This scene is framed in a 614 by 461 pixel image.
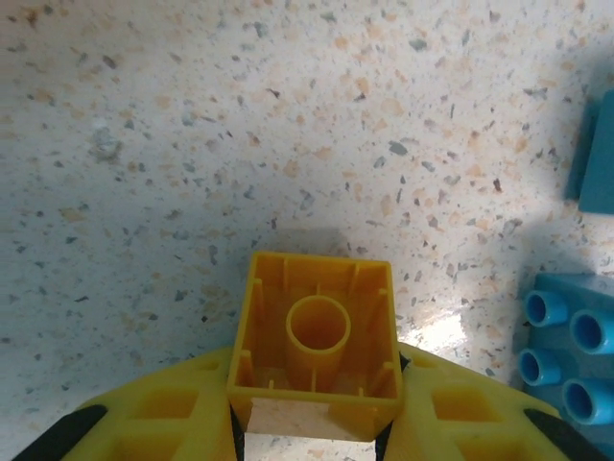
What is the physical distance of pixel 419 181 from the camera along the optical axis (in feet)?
0.321

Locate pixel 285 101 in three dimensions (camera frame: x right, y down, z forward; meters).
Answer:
(-0.005, -0.032, 0.092)

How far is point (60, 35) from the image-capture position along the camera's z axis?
8.6 centimetres

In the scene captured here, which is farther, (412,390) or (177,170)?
(177,170)

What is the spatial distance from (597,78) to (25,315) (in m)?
0.161

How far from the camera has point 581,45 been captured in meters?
0.098

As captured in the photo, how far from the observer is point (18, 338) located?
3.65 inches

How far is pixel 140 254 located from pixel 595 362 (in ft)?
0.362

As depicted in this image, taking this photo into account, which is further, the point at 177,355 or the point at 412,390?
the point at 177,355

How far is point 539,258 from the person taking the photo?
4.08 inches

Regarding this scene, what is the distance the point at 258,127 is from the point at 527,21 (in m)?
0.075

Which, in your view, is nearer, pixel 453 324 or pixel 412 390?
pixel 412 390

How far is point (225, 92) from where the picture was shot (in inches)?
3.58

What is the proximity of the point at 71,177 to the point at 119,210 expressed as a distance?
14 mm

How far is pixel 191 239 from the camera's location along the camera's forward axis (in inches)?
3.70

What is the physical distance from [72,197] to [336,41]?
2.96 inches

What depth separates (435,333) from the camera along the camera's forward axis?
0.103 meters

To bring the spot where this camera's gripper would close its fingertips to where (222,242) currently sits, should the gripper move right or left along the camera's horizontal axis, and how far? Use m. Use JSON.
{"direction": "left", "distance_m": 0.023}

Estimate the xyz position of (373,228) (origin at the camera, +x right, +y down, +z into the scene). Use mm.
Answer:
(17, 0, 98)

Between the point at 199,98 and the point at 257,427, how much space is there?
76mm

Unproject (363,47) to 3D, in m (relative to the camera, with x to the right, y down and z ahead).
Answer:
(0.014, -0.046, 0.093)

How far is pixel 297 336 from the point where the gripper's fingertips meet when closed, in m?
0.014

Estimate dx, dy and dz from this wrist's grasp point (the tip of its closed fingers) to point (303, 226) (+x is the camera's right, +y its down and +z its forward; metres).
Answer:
(-0.002, -0.035, 0.003)

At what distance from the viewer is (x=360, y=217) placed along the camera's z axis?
9.7 cm
